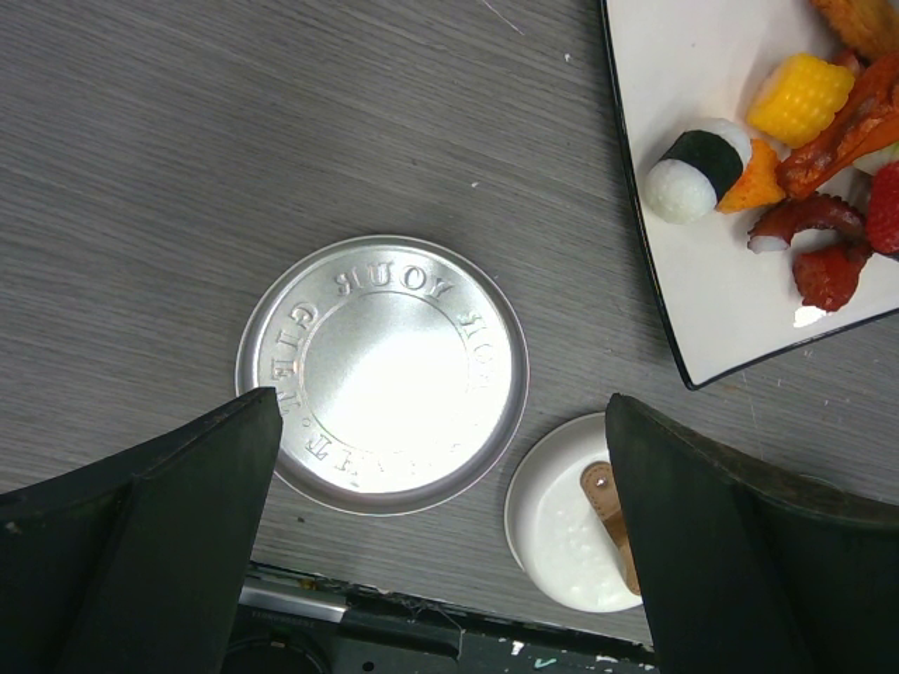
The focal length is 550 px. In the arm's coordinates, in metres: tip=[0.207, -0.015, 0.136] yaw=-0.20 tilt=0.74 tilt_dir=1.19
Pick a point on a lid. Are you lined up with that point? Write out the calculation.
Lid: at (385, 340)
Where the gripper would land, going straight down: (402, 334)
Error right in the picture ≈ -0.009 m
Error up in the picture ≈ -0.003 m
Picture right, in the arm's axes = (cos(yaw), sin(yaw)) = (cos(-0.20), sin(-0.20)) = (0.980, -0.199)
Picture up, in the arm's axes = (-sin(yaw), cos(yaw)) = (0.199, 0.980)
Move = error right × picture right + error up × picture up = -0.009 × (0.980, -0.199) + (-0.003) × (0.199, 0.980) = (-0.009, -0.001) m
New position = tip + move = (0.207, -0.015) + (-0.009, -0.001) = (0.198, -0.016) m
Length of the move = √((-0.009)² + (-0.001)²) = 0.009 m
Lined up (within 0.02 m)? 0.009 < 0.02, so yes
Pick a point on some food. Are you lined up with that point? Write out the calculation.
Food: at (797, 101)
Where the gripper would land, going straight down: (402, 334)
Error right in the picture ≈ 0.168 m
Error up in the picture ≈ 0.108 m
Picture right, in the arm's axes = (cos(yaw), sin(yaw)) = (cos(-0.20), sin(-0.20)) = (0.980, -0.199)
Picture up, in the arm's axes = (-sin(yaw), cos(yaw)) = (0.199, 0.980)
Move = error right × picture right + error up × picture up = 0.168 × (0.980, -0.199) + 0.108 × (0.199, 0.980) = (0.186, 0.072) m
New position = tip + move = (0.207, -0.015) + (0.186, 0.072) = (0.393, 0.057) m
Length of the move = √(0.186² + 0.072²) = 0.199 m
Lined up (within 0.02 m)? 0.199 ≥ 0.02, so no
